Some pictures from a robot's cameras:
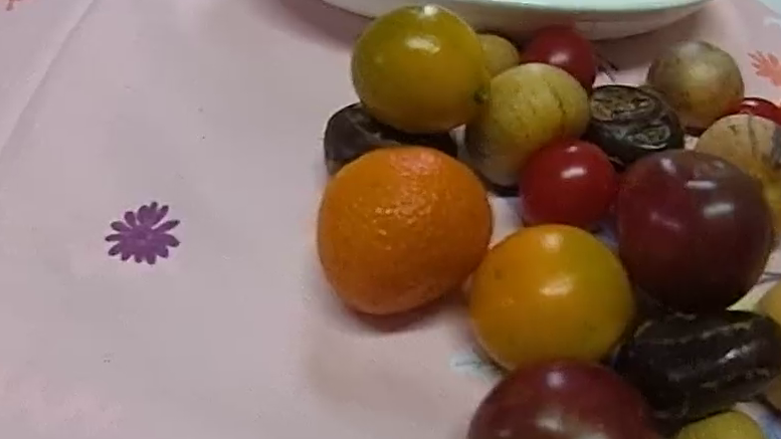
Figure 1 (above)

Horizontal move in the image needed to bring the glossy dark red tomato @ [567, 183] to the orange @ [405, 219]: left.
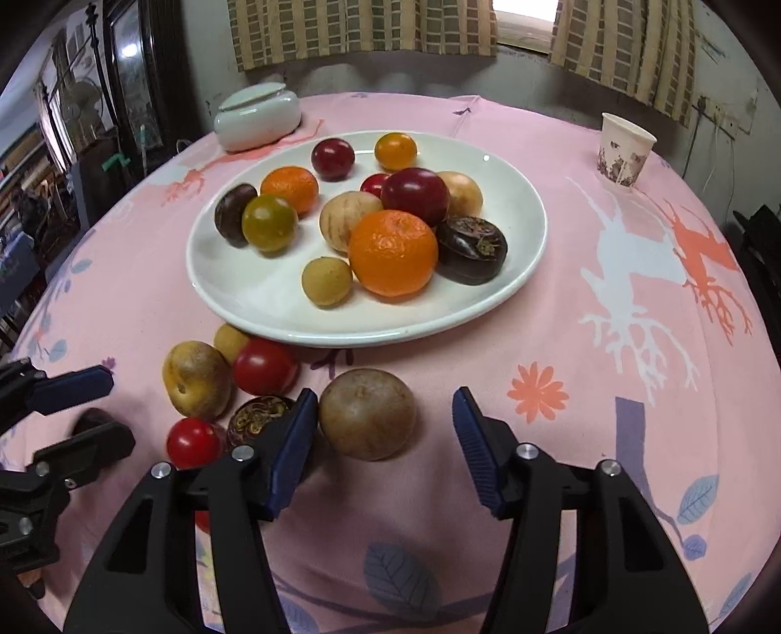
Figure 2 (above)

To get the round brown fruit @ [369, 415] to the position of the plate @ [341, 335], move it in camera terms 1.1 centimetres to the left, 2.9 centimetres up and 1.0 centimetres forward.
